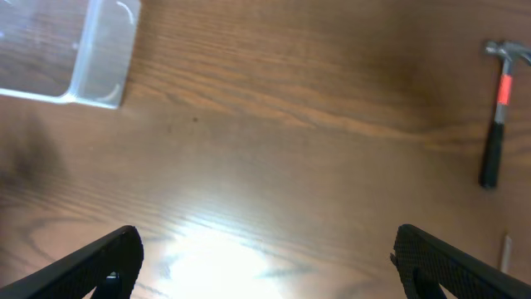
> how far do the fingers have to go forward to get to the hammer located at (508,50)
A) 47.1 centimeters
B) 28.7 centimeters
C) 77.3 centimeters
B)
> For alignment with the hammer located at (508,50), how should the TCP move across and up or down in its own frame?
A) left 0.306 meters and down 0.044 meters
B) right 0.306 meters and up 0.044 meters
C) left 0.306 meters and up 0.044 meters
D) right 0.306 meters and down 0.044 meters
B)
